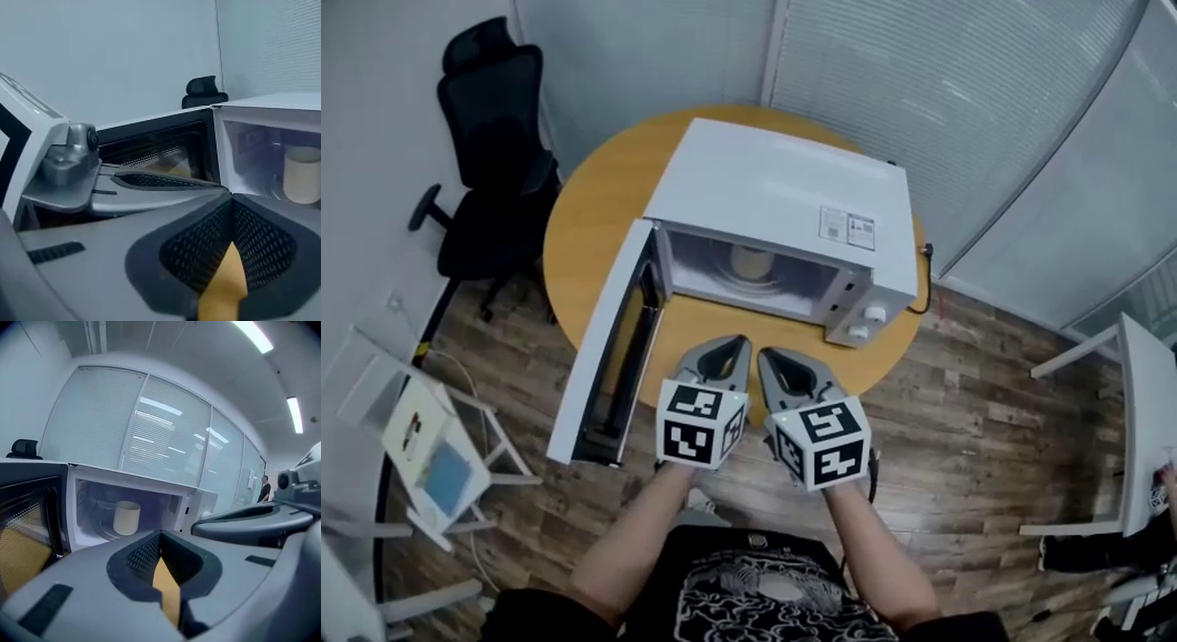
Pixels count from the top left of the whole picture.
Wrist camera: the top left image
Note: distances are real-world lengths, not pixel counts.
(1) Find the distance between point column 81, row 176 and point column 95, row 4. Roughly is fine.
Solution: Around 72 inches
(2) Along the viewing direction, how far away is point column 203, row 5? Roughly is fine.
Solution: Around 52 inches
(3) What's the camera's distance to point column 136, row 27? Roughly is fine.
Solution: Around 52 inches
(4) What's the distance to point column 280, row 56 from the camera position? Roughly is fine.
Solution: Around 31 inches
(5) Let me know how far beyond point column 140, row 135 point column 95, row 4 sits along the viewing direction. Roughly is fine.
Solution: Around 36 inches
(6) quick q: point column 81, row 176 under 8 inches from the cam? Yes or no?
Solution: Yes
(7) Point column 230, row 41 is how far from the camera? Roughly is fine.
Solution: Around 46 inches
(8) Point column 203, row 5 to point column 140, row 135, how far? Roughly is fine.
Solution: Around 77 inches
